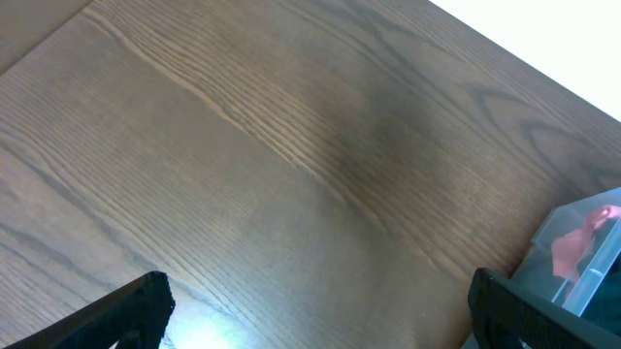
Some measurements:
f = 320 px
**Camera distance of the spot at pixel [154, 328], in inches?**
3.5 inches

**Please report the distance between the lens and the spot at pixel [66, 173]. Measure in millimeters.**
378 millimeters

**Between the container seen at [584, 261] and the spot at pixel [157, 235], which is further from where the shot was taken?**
The spot at pixel [157, 235]

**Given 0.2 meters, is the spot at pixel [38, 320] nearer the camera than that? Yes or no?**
No

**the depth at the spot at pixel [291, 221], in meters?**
0.387 meters

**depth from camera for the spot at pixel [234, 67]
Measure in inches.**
17.2 inches

